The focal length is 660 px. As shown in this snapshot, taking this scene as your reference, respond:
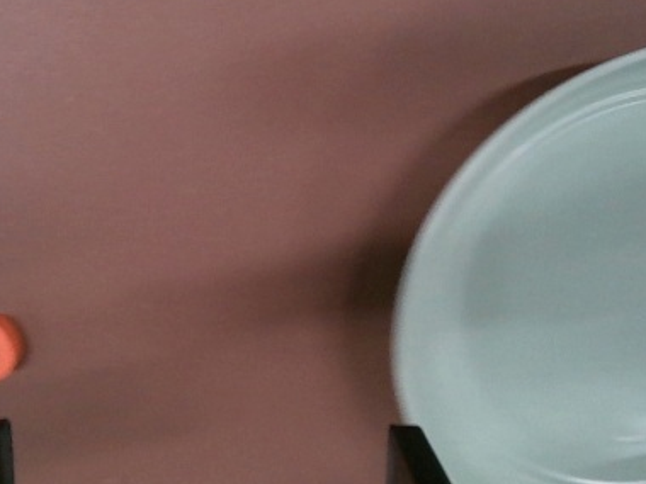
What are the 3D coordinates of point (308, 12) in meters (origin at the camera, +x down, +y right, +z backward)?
(-0.077, -0.005, -0.218)

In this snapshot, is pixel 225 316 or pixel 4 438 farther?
pixel 225 316

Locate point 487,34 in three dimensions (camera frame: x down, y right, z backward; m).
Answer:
(-0.070, 0.055, -0.224)

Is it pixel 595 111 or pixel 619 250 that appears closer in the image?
pixel 595 111

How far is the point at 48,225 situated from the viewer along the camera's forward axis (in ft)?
0.776

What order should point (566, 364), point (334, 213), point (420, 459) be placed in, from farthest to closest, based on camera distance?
point (566, 364) > point (334, 213) > point (420, 459)

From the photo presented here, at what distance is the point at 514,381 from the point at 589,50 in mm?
125

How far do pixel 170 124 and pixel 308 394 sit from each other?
0.392 ft

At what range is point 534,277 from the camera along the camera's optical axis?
250mm

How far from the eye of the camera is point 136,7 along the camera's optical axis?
0.700 ft

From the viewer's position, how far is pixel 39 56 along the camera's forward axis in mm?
216

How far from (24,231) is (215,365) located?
0.295 ft

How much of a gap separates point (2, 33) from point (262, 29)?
0.297 ft

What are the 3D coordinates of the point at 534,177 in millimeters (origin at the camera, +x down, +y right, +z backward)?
(-23, 72, -235)

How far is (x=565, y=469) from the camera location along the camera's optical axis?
27.9cm

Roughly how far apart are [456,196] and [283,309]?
7.9 cm

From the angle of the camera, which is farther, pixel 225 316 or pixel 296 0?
pixel 225 316

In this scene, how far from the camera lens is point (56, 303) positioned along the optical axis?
0.247 m

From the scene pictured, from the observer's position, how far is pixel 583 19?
225 millimetres

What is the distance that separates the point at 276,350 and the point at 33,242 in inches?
4.02

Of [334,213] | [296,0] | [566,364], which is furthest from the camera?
[566,364]

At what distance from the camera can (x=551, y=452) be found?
0.276 m

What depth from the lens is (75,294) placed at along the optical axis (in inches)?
9.71
